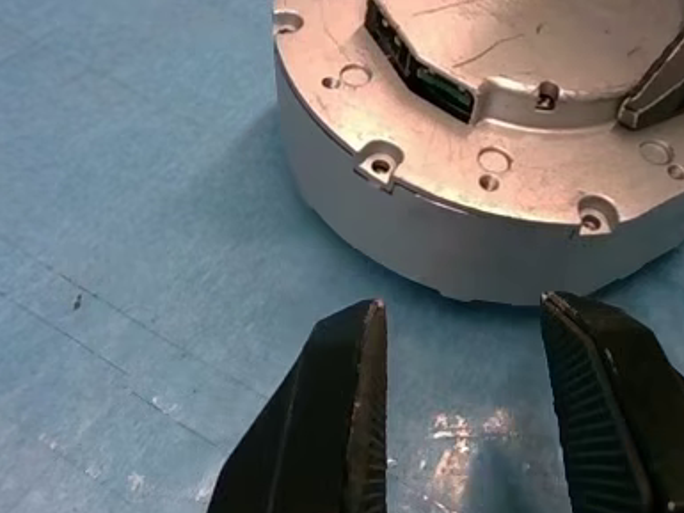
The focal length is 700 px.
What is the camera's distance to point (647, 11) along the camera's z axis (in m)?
0.122

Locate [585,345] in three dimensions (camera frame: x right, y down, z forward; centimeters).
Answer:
(2.9, 1.1, 8.1)

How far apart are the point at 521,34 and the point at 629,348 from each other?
6.2cm

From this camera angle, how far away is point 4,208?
142 millimetres

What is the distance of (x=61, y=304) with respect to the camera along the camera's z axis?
0.130 metres

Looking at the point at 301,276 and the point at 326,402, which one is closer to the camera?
the point at 326,402

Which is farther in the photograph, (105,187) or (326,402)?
(105,187)

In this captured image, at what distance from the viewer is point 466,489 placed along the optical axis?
4.54 inches

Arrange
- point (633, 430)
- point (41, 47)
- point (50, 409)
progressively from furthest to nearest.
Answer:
point (41, 47)
point (50, 409)
point (633, 430)

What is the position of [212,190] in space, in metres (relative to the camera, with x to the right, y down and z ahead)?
(-0.027, -0.014, 0.148)

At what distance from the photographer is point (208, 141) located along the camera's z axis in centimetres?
15.6

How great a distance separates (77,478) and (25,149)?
0.073m

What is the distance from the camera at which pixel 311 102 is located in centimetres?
11.5

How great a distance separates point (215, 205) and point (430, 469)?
6.8 cm

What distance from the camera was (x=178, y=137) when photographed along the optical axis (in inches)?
6.14

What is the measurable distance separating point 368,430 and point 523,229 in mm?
47

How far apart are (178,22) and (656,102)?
0.401ft

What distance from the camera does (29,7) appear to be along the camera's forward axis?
0.587 feet

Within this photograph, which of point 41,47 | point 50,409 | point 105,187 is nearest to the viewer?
point 50,409

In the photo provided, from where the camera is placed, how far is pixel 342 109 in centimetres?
11.5

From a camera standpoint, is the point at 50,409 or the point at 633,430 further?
the point at 50,409

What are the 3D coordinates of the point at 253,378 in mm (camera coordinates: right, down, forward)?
(-15, 21, 124)

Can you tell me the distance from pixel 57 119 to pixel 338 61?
71mm
